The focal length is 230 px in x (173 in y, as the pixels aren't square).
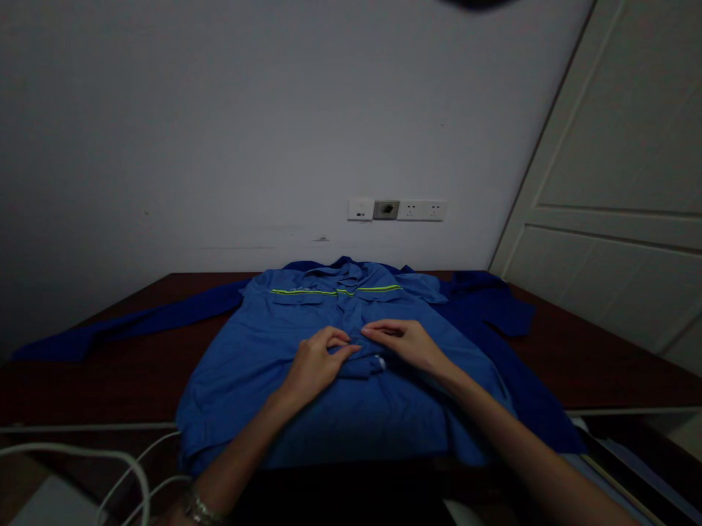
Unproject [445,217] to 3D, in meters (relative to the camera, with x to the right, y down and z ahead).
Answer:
(0.328, -0.214, 0.825)

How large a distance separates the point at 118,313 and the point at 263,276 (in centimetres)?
38.5

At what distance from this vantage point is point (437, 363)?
287 mm

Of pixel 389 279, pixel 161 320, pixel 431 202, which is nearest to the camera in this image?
pixel 161 320

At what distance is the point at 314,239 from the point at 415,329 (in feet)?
1.878

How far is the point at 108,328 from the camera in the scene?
42.6 cm

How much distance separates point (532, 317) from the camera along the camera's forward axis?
22.86 inches

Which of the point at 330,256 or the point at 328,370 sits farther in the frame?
the point at 330,256

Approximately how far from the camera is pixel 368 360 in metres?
0.343

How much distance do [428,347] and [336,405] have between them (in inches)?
6.82

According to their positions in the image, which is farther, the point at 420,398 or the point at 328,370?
the point at 420,398

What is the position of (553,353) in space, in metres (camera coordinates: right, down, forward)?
(0.393, 0.232, 0.482)

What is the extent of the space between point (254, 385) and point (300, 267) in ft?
1.663

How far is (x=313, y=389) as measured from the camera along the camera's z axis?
26.3 centimetres

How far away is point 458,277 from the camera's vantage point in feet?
2.406

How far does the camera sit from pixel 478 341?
18.81 inches

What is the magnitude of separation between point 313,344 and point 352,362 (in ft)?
0.295

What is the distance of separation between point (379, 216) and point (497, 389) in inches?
24.97

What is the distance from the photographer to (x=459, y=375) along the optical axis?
0.283 m

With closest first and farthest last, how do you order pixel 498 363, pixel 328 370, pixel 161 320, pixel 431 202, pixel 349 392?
pixel 328 370
pixel 349 392
pixel 498 363
pixel 161 320
pixel 431 202

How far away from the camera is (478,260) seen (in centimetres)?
91.6

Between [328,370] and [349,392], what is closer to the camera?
[328,370]

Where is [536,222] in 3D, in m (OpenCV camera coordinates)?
(0.567, -0.166, 0.746)
